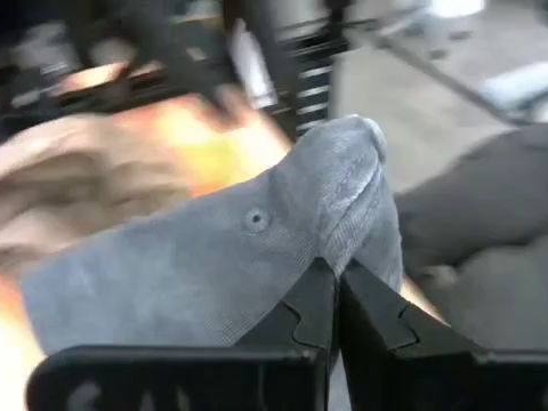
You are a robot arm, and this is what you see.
[request] At what distance from the camera does the surface at (338, 224) appear?
[reply] Roughly 4.1 in from the viewpoint.
[request] What depth does the camera see the surface at (153, 330) at?
[reply] Roughly 5.1 in.
[request] Would you say the surface at (523, 228) or the surface at (187, 339) is farther from the camera?
[reply] That would be the surface at (523, 228).
[request] Find which of the surface at (259, 123) and the surface at (309, 299) lies farther from the camera.
[reply] The surface at (259, 123).
[request] What's the camera's distance to the surface at (389, 234)?
[reply] I'd say 4.5 in.
